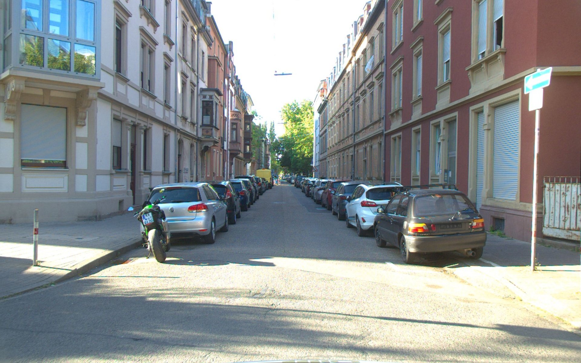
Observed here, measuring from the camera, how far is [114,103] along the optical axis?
17.1 meters

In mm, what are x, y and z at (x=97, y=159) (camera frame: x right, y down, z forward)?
(-6383, -583, 15806)

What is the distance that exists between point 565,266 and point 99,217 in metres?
13.1

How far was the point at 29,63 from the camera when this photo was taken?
42.2 feet

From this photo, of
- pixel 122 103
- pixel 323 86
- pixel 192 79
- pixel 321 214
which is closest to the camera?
pixel 122 103

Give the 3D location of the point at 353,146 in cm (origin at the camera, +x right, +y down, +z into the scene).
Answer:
(490, -252, 4077)

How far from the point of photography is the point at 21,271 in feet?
26.1

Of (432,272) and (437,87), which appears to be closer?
(432,272)

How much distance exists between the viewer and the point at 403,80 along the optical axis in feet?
81.4

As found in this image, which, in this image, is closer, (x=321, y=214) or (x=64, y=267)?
(x=64, y=267)

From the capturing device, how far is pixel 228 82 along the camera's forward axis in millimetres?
52864

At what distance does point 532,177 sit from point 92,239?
10621 mm

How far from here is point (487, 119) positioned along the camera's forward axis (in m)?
14.6

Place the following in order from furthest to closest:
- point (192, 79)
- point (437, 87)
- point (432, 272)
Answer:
point (192, 79) > point (437, 87) > point (432, 272)

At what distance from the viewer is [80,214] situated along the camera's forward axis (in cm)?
1512

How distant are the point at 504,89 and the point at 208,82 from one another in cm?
2795

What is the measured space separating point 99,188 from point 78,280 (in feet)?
28.9

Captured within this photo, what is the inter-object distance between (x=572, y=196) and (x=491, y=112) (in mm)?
4120

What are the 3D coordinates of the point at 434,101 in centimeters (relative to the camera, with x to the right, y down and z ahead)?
(563, -297, 1968)

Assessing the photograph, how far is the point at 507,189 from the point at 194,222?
340 inches

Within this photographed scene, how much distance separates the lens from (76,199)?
15027 mm

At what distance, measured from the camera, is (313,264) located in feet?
29.2

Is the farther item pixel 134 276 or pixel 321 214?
pixel 321 214
